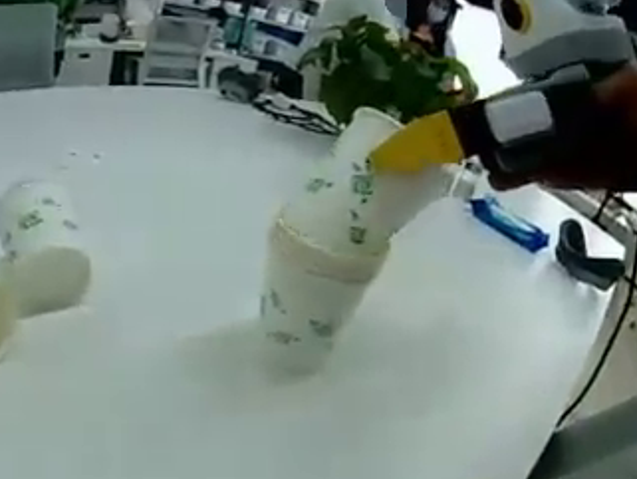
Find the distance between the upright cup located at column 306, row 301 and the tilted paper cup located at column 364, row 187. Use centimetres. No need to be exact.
8 cm
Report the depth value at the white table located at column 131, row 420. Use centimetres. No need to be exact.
20 cm
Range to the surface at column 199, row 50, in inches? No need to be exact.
110 in
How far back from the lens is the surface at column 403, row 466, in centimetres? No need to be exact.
24 cm
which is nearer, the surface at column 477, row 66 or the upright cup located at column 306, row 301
the upright cup located at column 306, row 301
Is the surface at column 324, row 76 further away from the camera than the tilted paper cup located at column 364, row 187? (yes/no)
yes
